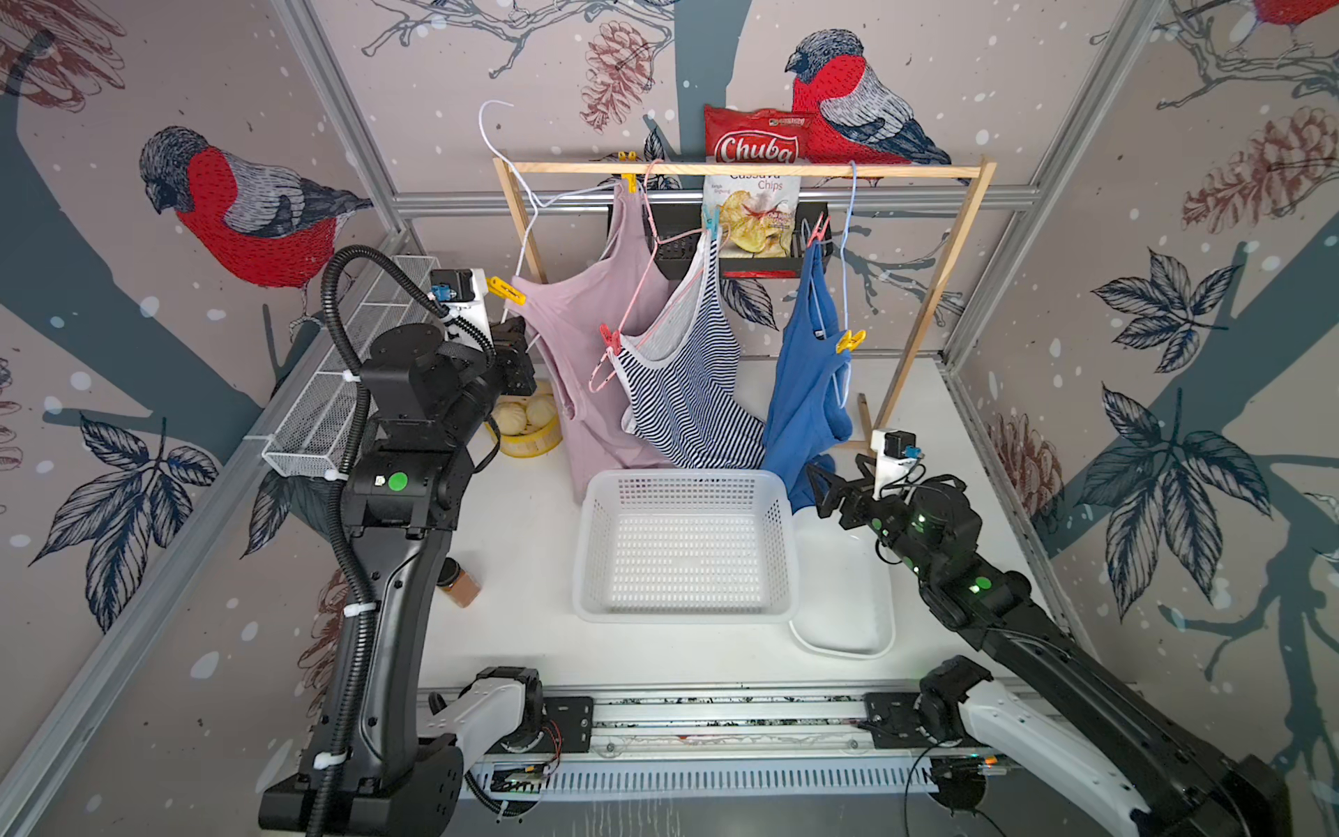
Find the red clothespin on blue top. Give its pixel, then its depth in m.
(819, 231), 0.799 m
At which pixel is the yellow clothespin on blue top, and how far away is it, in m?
(850, 342), 0.636 m
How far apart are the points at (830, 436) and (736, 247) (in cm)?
36.9
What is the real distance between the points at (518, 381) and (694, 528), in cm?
52.0
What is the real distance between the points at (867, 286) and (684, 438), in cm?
58.8
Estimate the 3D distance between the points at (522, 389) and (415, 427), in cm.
13.7
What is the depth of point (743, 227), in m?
0.892
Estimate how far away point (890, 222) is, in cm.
103.1
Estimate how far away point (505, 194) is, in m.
0.661
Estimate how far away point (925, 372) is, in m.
1.209
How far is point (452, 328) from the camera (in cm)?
48.1
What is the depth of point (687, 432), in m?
0.937
